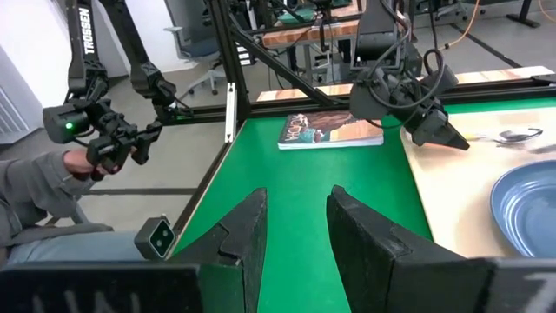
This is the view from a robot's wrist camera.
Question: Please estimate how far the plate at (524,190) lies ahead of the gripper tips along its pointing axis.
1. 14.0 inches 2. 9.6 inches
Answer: 2

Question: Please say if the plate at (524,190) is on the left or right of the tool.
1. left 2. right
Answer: 2

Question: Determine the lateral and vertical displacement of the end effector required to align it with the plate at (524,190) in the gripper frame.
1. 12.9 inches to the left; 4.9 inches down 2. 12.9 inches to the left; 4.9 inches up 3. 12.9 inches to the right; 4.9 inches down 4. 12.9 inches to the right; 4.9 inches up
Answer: 3

